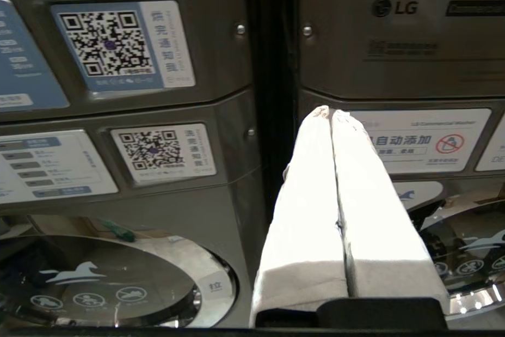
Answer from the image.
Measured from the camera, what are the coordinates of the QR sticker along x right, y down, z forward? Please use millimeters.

(-161, -93, 295)

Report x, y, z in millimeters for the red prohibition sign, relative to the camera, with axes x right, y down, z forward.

(182, -3, 426)

